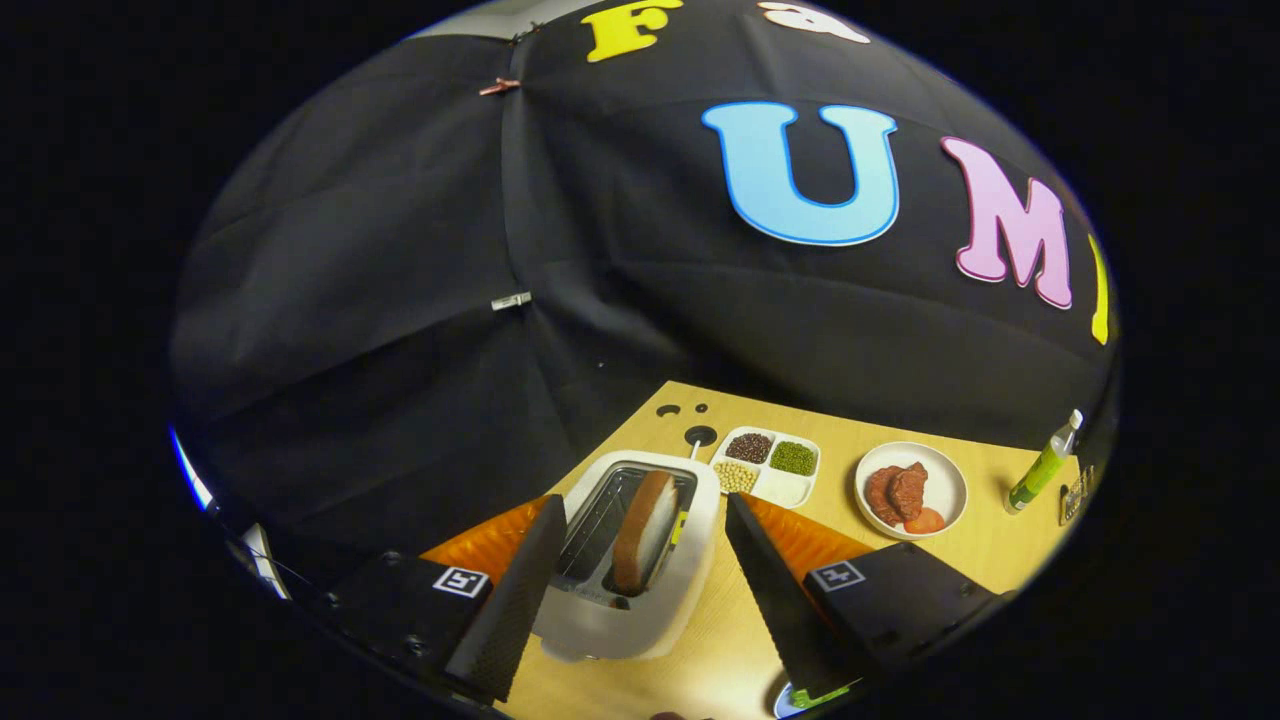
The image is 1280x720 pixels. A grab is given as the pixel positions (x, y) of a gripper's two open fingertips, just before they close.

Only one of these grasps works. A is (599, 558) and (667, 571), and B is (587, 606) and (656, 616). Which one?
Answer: A

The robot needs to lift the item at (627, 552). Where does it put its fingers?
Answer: [[603, 525], [689, 552]]

